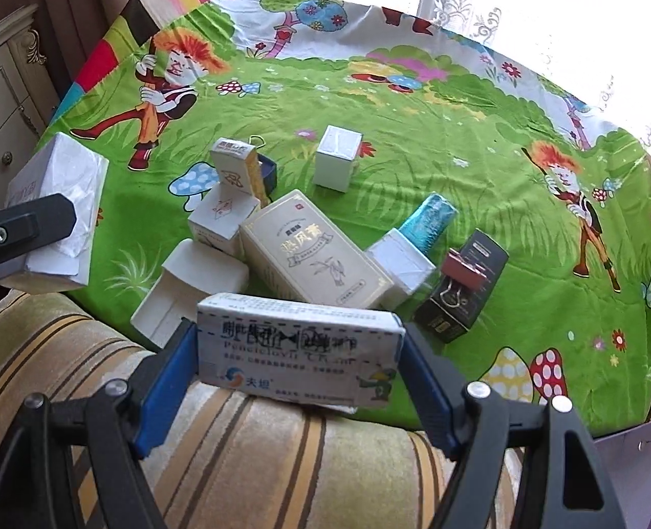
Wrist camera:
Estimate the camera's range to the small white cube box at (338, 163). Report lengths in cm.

It's roughly 26.2 cm from the lens.

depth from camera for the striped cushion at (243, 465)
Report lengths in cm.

About 12.1 cm from the camera.

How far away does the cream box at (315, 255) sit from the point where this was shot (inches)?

About 7.7 in from the camera.

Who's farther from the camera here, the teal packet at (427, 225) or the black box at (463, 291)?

The teal packet is further.

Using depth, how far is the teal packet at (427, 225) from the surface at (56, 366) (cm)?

About 28.3 cm.

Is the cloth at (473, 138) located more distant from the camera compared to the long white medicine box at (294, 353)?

yep

